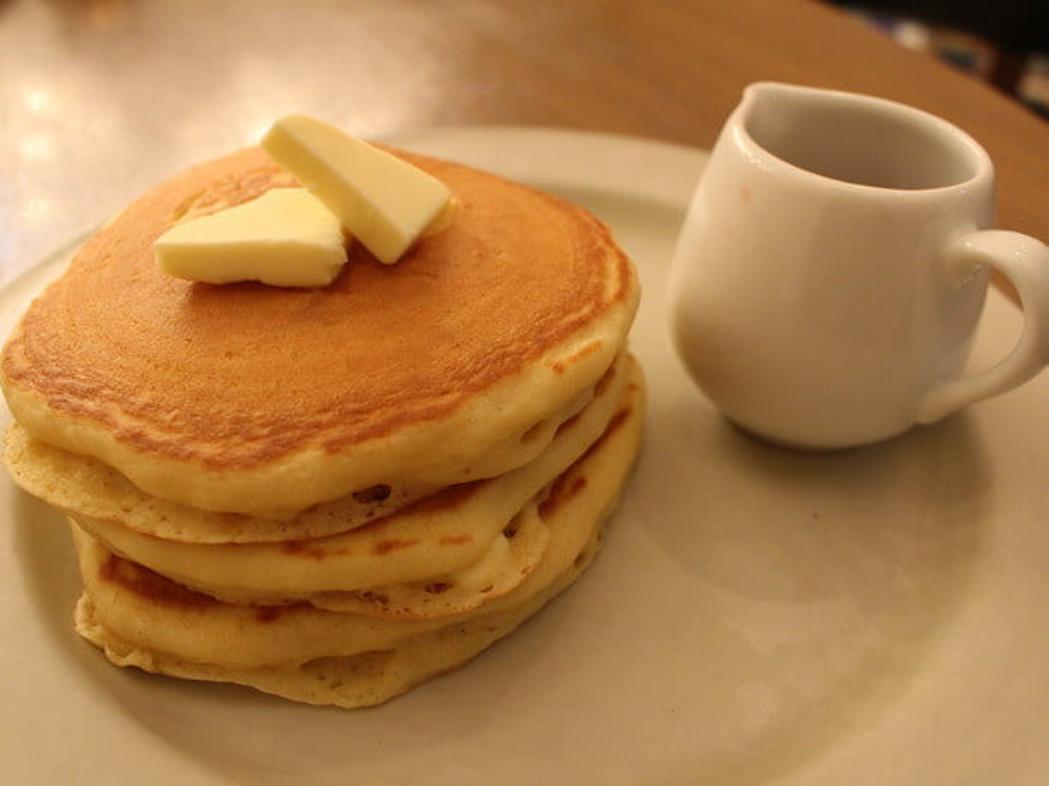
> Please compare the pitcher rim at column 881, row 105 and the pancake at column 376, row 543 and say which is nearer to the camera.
pancake
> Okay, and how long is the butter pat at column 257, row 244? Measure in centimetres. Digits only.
3.7
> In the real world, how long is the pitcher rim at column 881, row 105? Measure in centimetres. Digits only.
5.5
